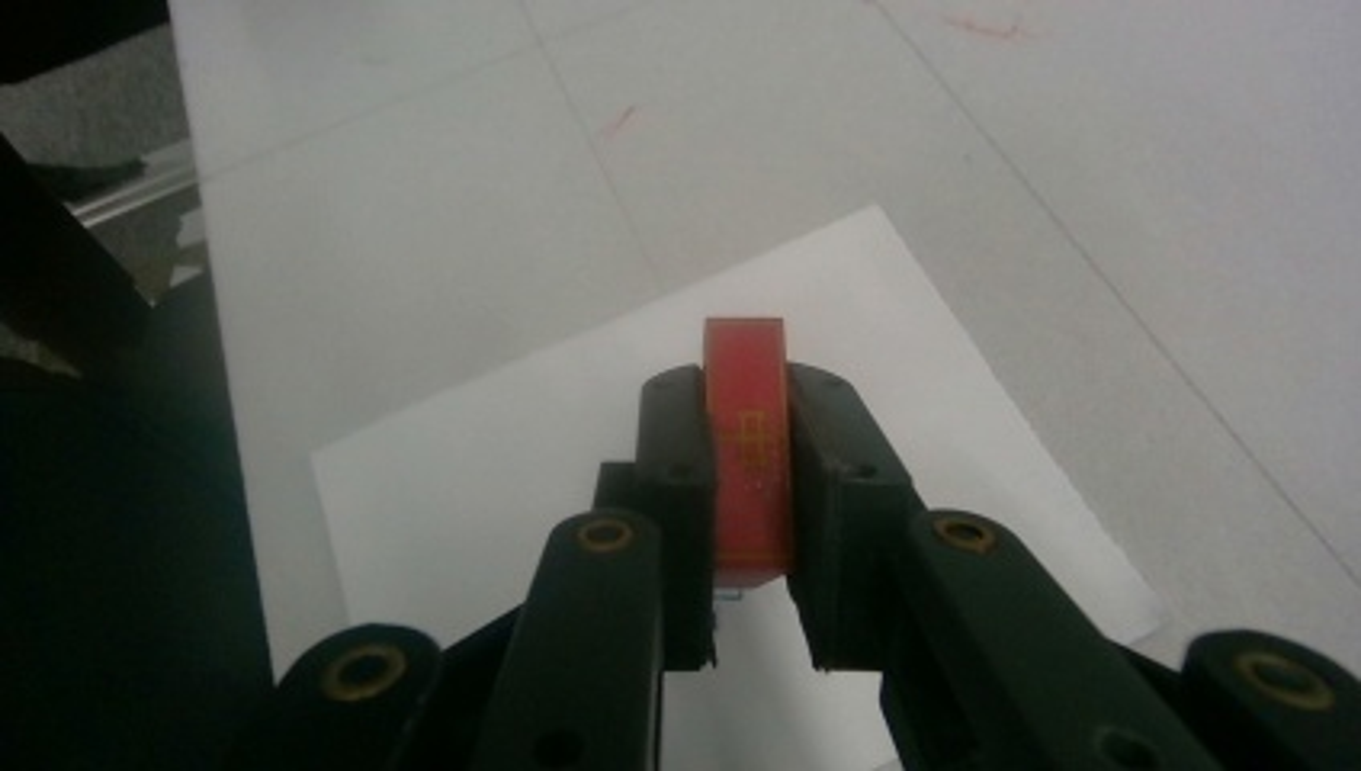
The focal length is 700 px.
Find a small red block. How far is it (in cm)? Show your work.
Location: (746, 448)
Opposite edges: (744, 318), (753, 584)
Apparent size = sqrt((753 - 744)^2 + (584 - 318)^2) = 266 px
Real size: about 3.7 cm
Distance = focal length * real size / apparent size = 700 * 3.7 / 266 = 9.7 cm
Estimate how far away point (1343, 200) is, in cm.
15.9
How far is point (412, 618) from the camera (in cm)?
14.4
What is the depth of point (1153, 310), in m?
0.15
